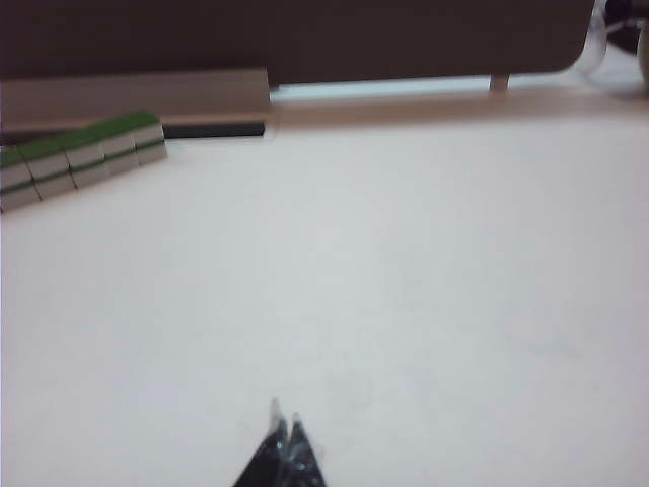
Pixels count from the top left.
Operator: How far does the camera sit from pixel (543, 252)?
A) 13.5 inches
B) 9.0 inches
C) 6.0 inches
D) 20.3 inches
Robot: A
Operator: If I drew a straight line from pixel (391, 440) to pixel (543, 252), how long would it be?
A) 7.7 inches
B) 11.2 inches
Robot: A
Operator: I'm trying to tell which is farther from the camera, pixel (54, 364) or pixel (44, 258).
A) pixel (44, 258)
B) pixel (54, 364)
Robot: A
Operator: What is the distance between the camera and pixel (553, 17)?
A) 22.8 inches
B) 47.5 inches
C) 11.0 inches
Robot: A
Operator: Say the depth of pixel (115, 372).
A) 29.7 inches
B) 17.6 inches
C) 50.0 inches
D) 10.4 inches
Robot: D
